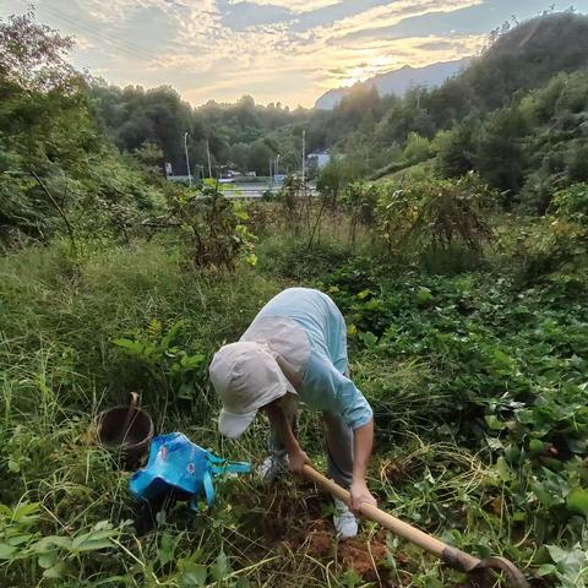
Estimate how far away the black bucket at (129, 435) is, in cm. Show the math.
Endpoints: (104, 411), (141, 465)
True span ~ 32.2 cm
Span in pixels = sqrt((141 - 104)**2 + (465 - 411)**2) = 65 px
Focal length ~ 460 px
Depth = focal length * true span / span in pixels = 460 * 32.2 / 65 = 227.9 cm
